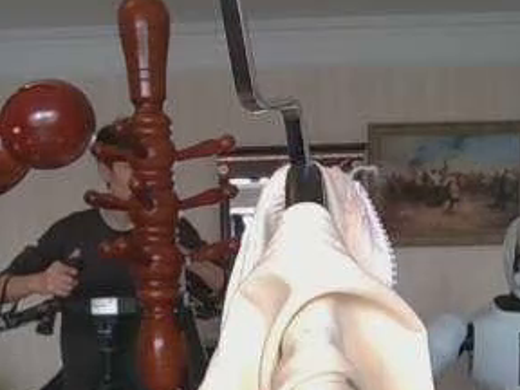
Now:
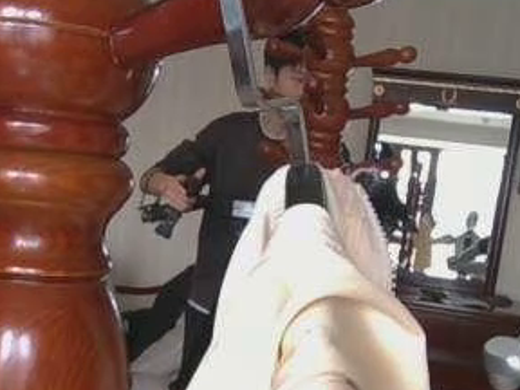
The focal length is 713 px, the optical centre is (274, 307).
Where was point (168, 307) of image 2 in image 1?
out of view
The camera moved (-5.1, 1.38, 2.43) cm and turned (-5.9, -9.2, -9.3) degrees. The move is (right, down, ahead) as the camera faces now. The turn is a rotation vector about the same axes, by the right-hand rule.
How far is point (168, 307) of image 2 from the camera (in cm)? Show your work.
Same point in image 1: out of view, so can't triangulate
Estimated depth ≈ 344.7 cm
